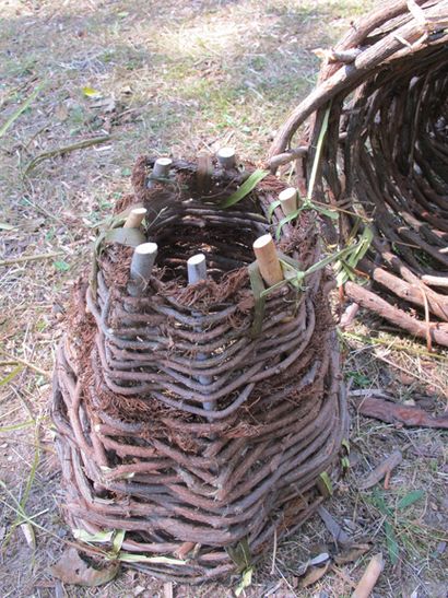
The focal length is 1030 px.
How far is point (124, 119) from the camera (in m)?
2.149
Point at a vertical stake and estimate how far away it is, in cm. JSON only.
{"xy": [192, 279], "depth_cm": 112.5}
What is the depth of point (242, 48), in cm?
237.9
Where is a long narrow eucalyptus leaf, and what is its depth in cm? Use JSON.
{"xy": [318, 152], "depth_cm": 149.5}
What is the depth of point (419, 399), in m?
1.518
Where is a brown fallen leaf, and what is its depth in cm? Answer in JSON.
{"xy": [81, 571], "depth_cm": 128.3}
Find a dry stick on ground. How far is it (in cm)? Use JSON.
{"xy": [65, 151], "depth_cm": 205.2}
